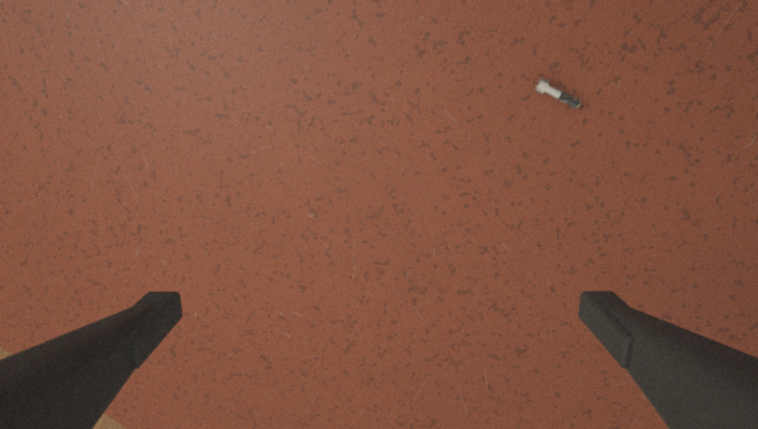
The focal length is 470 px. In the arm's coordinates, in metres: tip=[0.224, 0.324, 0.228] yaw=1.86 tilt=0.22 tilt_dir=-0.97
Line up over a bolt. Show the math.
Bolt: pixel (556, 93)
Spot straight below the gripper: (439, 161)
Gap right in the picture ~ 0.056 m
Gap up in the picture ~ 0.038 m
Picture right, in the arm's axes = (cos(yaw), sin(yaw)) = (cos(1.86), sin(1.86)) = (-0.285, 0.958)
Picture up, in the arm's axes = (-sin(yaw), cos(yaw)) = (-0.958, -0.285)
Move = gap right * picture right + gap up * picture up = 0.056 * (-0.285, 0.958) + 0.038 * (-0.958, -0.285) = (-0.052, 0.043) m
New position = tip + move = (0.224, 0.324) + (-0.052, 0.043) = (0.172, 0.367) m
Distance to move = sqrt((-0.052)**2 + 0.043**2) = 0.067 m
Already lined up (within 0.02 m)? 0.067 >= 0.02, so no
